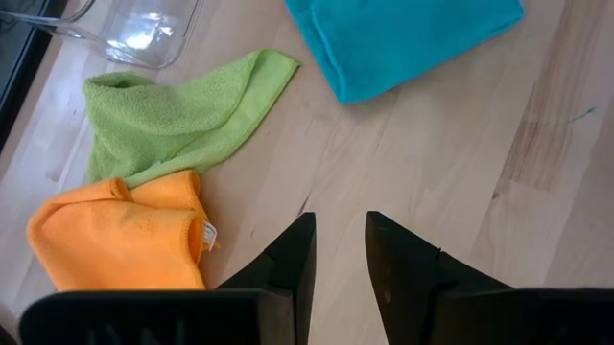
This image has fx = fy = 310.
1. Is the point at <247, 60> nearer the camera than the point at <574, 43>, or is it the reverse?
point at <574, 43>
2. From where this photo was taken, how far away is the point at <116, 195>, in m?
0.303
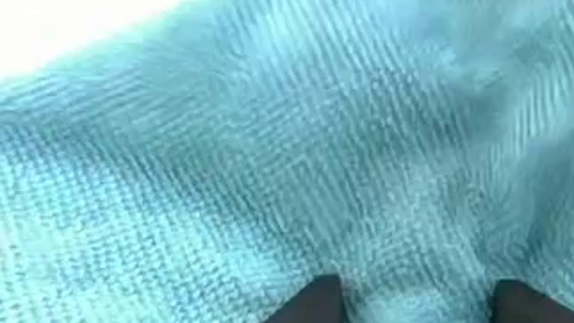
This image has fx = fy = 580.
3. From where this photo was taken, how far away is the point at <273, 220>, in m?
0.116
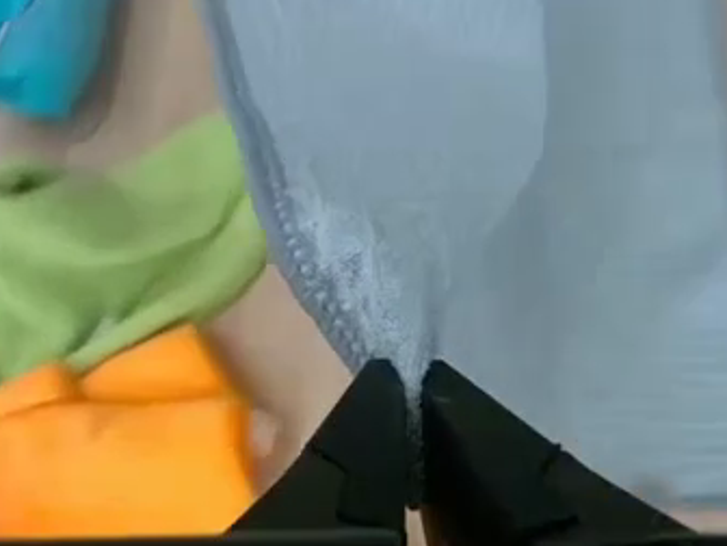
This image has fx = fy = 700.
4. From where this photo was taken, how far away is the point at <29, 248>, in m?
0.362
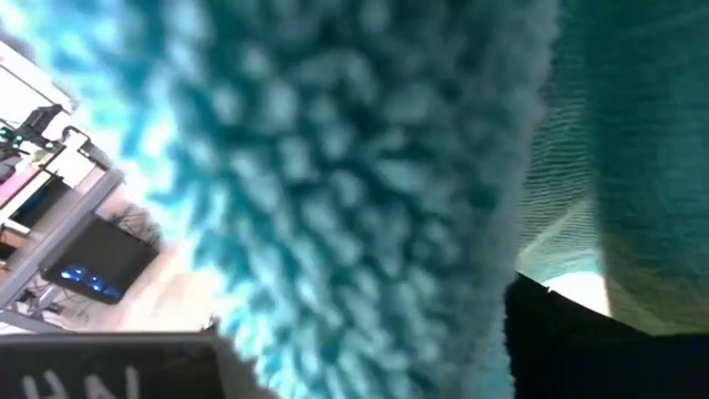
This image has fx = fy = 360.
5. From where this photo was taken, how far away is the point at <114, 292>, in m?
2.536
